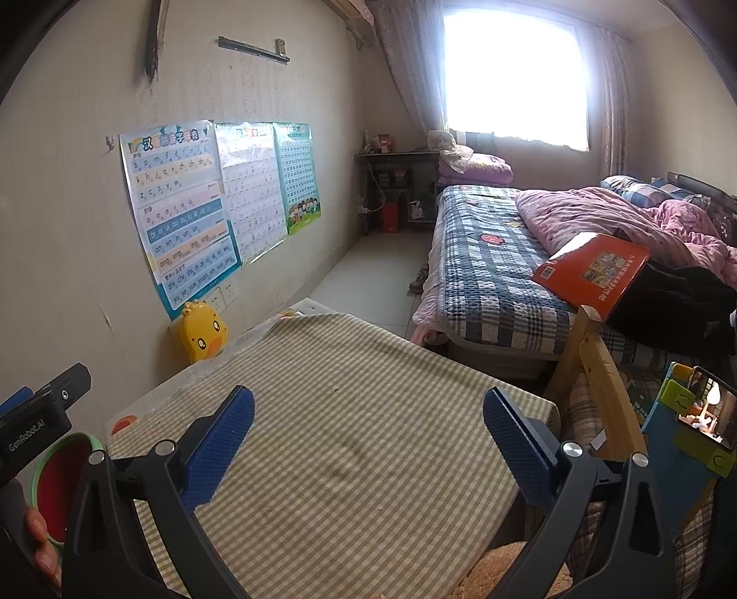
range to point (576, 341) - 367 millimetres
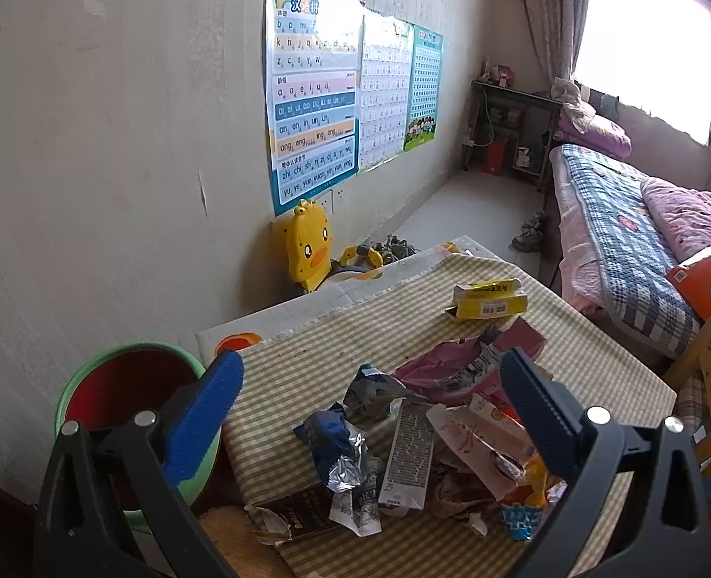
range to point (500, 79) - 1924 millimetres
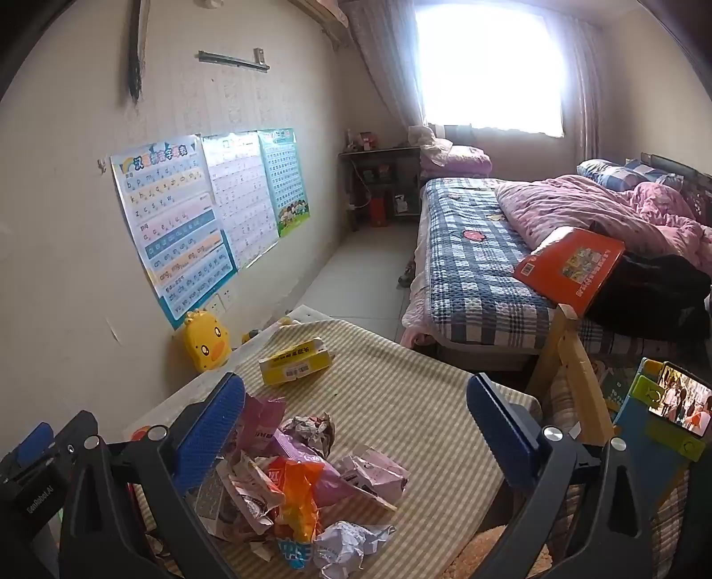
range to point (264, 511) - 202 millimetres
